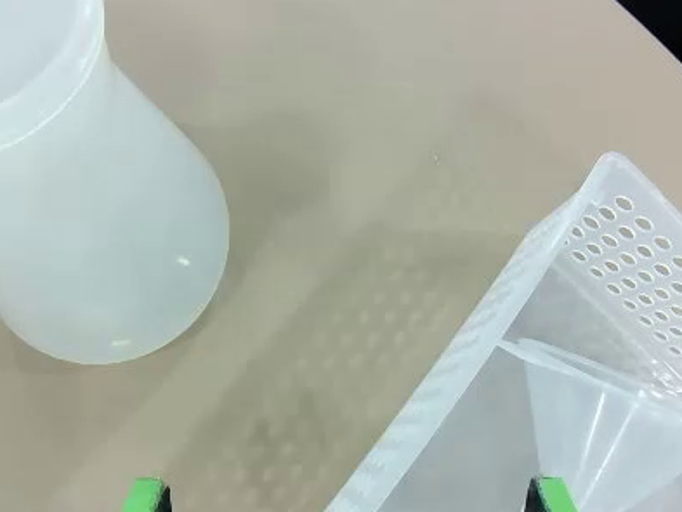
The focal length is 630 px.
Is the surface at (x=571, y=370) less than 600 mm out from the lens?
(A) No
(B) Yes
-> (B)
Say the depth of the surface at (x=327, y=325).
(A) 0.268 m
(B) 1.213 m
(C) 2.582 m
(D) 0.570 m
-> (A)
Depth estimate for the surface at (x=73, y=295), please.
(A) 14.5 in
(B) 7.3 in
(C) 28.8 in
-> (B)
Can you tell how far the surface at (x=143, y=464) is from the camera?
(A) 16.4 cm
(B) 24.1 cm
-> (B)
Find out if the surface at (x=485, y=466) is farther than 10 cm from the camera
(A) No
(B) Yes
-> (B)
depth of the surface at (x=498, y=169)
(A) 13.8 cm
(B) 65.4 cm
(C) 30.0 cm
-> (C)
